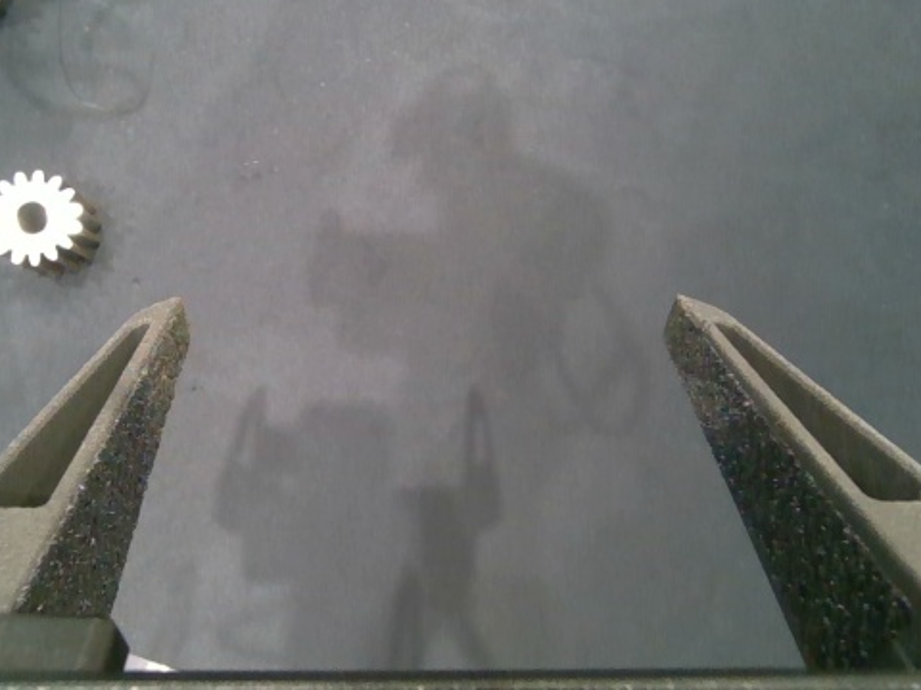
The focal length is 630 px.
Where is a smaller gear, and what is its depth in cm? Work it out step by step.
Position in the image: (39, 219)
Edges: (28, 266), (57, 177)
Size in pixels = sqrt((57 - 28)^2 + (266 - 177)^2) = 94 px
True size: about 4.1 cm
Distance = focal length * true size / size in pixels = 630 * 4.1 / 94 = 27.5 cm
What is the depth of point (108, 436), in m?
0.089
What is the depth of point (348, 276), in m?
0.302
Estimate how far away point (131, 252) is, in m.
0.296
